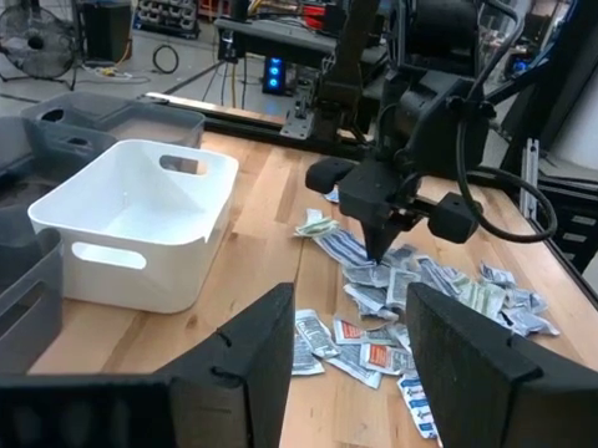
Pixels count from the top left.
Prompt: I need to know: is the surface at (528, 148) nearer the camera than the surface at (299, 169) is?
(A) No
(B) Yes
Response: (A) No

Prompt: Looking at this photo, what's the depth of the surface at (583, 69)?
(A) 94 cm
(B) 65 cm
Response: (B) 65 cm

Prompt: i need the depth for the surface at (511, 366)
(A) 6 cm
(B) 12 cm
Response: (A) 6 cm

